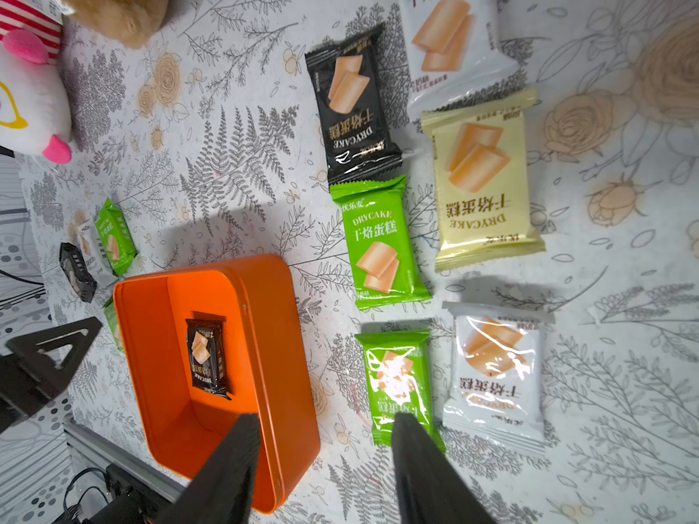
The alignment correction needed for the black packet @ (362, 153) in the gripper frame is 2.2 cm right and 6.2 cm up.
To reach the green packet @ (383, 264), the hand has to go right.
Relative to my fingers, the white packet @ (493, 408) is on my right.
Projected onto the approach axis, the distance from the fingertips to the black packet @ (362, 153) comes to 13.0 cm.
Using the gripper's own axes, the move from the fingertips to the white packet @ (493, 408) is 9.7 cm right, 6.0 cm down and 5.6 cm forward.
